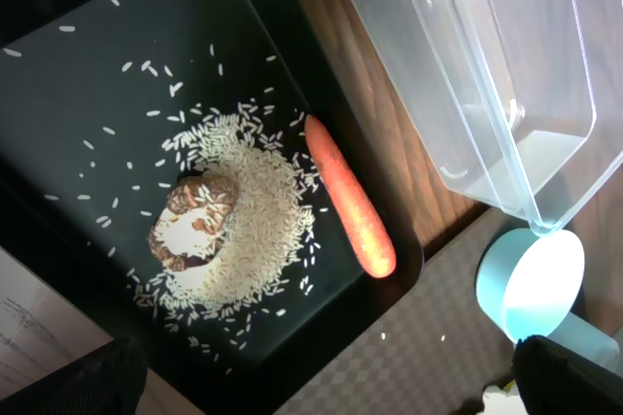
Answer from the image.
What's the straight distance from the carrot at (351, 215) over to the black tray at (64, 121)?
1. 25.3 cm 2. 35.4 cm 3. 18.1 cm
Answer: 3
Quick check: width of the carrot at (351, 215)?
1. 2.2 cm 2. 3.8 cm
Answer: 1
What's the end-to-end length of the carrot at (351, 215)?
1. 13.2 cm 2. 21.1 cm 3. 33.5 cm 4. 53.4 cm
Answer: 1
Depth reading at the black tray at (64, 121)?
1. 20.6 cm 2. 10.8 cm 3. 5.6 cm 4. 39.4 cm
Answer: 1
